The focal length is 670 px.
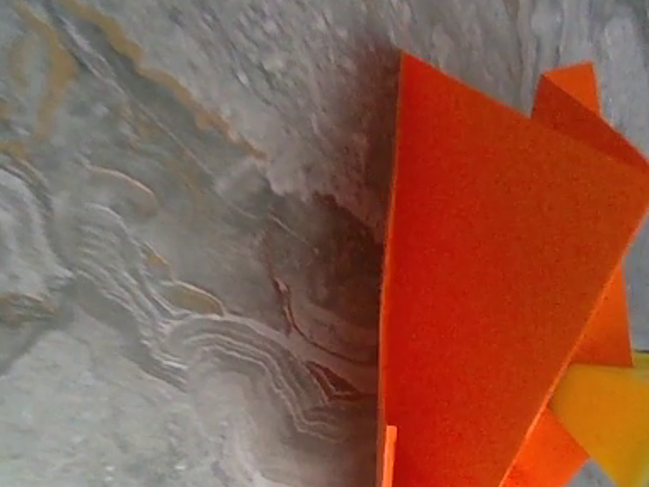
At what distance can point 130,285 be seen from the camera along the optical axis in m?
0.14

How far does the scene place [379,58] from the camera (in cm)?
17.4

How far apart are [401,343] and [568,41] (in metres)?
0.13

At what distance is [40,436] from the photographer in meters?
0.13

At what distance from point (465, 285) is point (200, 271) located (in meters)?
0.06

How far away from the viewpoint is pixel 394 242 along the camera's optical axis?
0.575ft

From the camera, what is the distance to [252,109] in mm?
152

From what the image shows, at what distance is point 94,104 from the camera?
0.421 feet

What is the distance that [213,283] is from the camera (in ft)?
0.49

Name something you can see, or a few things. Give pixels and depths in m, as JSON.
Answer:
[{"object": "plane", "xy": [486, 344], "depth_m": 0.144}]

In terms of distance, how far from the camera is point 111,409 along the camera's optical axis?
138mm

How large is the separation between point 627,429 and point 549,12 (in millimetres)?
131

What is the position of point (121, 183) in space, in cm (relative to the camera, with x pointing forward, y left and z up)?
(13.4, 4.0, 1.2)

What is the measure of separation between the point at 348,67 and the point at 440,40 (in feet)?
0.12

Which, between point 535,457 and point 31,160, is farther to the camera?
point 535,457

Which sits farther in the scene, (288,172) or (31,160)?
(288,172)

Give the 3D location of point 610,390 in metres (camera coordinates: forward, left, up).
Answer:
(0.185, -0.081, -0.042)

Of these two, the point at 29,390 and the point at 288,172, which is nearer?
the point at 29,390
